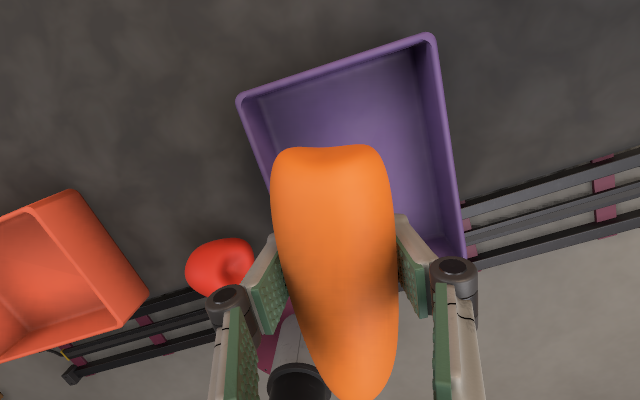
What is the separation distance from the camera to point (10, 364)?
1.459 metres

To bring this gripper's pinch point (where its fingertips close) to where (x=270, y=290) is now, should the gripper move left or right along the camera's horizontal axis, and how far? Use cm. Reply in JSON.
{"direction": "left", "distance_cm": 3.1}

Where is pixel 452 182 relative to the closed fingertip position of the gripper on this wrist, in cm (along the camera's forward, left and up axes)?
(6.8, -8.9, 4.0)

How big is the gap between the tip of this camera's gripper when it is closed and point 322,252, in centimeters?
4.3

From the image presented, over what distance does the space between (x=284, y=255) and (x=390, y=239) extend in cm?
4.4

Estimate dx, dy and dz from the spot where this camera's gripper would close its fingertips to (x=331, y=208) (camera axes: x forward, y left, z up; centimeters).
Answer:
(-4.6, 0.6, 2.4)

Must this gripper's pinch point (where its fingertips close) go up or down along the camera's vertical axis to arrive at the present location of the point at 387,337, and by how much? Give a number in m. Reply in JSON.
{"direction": "down", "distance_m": 0.033}

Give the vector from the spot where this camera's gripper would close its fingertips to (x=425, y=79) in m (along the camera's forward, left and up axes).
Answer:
(0.064, -0.067, 0.114)

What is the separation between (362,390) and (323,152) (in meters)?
0.106

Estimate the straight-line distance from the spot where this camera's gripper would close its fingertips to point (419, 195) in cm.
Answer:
14.9

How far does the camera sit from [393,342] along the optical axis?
13.7 cm

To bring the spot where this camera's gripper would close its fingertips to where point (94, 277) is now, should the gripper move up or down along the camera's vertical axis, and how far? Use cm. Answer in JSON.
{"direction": "down", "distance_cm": 4.6}

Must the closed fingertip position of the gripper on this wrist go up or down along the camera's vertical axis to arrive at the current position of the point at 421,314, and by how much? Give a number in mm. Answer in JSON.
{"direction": "down", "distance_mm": 18}

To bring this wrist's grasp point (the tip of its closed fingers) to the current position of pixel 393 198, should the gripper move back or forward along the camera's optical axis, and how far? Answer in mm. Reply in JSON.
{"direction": "forward", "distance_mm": 123}

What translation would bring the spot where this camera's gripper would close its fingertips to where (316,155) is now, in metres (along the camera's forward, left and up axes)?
(-0.033, 0.011, 0.045)

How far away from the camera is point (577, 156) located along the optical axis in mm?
261

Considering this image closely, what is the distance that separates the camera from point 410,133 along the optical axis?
0.256 m

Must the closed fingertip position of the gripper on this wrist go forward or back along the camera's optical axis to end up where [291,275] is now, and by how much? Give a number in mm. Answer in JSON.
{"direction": "back", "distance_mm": 29}

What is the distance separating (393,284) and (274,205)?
0.060 meters

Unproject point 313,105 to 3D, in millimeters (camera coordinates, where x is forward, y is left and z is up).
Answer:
(252, 5, 79)
